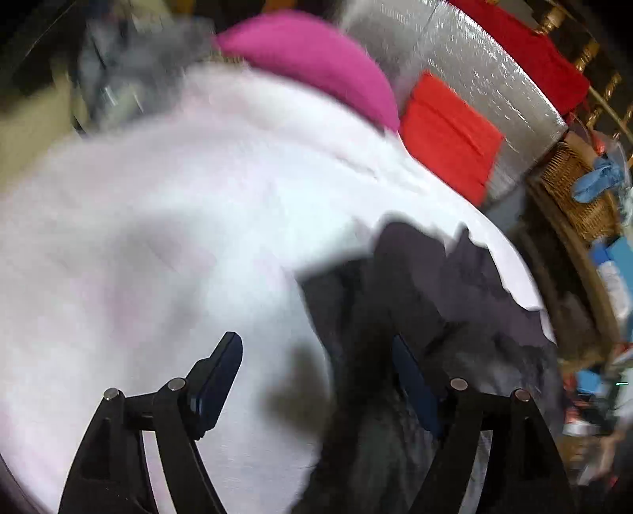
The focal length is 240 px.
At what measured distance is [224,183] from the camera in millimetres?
245

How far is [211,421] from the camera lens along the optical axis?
0.068 metres

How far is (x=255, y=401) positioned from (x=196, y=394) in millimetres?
94

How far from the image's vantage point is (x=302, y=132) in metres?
0.399

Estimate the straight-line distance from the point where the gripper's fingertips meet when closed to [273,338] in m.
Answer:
0.059

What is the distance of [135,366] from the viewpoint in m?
0.122

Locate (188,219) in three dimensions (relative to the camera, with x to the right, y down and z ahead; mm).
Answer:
(-117, -48, 198)

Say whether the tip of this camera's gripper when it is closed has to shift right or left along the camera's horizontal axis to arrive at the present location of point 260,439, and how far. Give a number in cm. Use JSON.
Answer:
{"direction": "left", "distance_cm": 3.6}

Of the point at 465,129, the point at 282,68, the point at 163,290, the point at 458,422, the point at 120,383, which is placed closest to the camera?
the point at 458,422

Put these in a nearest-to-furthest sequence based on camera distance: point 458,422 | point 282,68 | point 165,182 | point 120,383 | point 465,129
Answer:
point 458,422, point 120,383, point 165,182, point 282,68, point 465,129

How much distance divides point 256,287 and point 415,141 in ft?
2.191

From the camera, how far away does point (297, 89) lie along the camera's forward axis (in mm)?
370

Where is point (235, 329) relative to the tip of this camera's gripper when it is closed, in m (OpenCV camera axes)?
(-0.059, 0.008, 0.039)

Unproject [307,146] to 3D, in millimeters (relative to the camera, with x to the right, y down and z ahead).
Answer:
(-15, -230, 405)

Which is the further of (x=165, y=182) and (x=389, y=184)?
(x=389, y=184)

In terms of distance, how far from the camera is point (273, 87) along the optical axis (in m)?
0.358

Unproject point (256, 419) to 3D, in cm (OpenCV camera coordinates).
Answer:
(-3.9, 10.0, 13.9)

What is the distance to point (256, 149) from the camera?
31.9 cm

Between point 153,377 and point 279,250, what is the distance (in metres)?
0.156

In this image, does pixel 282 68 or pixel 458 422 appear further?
pixel 282 68

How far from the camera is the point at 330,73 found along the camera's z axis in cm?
32.8

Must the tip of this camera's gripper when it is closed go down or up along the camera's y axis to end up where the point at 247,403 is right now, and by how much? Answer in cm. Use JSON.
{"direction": "down", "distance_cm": 5.5}

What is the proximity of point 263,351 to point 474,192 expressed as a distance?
0.854 m

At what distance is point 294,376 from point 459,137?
2.804 ft

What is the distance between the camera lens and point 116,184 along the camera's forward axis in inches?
7.33

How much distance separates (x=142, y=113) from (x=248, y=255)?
0.346 m

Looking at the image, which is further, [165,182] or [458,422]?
[165,182]
